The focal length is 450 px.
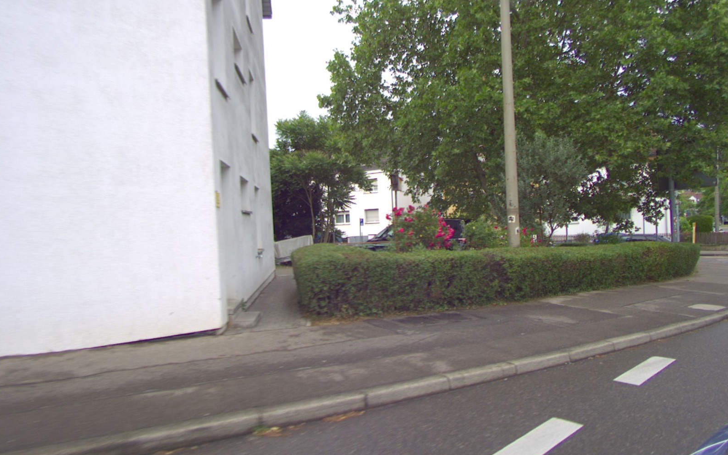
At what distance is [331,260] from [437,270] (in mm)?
2073

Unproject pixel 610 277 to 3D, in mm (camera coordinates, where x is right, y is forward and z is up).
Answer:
(6140, 11727, -1196)

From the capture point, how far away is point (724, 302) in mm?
9662

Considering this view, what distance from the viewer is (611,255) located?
37.5ft

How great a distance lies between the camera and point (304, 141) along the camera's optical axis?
29.0 m

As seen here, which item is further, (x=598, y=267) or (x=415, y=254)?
(x=598, y=267)

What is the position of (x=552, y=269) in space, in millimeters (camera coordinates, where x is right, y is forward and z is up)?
(4046, 10010, -861)

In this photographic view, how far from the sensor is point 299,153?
90.6ft

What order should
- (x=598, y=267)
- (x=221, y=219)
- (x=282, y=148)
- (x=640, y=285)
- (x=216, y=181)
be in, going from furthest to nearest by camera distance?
(x=282, y=148) → (x=640, y=285) → (x=598, y=267) → (x=221, y=219) → (x=216, y=181)

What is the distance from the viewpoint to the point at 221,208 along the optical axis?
259 inches

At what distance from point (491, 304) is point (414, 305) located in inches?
70.8

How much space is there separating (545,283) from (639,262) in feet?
13.0

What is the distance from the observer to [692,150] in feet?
46.2

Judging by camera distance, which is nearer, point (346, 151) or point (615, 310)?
point (615, 310)

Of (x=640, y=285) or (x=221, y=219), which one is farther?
(x=640, y=285)

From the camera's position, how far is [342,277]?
718cm

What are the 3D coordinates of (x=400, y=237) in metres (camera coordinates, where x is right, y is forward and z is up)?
(0.74, 9.66, -0.20)

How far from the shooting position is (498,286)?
9.30 metres

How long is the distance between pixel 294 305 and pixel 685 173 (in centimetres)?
1286

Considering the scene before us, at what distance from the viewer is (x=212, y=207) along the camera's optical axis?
6248 mm

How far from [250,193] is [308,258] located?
3.35 metres

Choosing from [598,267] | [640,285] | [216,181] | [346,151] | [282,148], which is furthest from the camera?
[282,148]

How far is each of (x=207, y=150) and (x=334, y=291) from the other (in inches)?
116
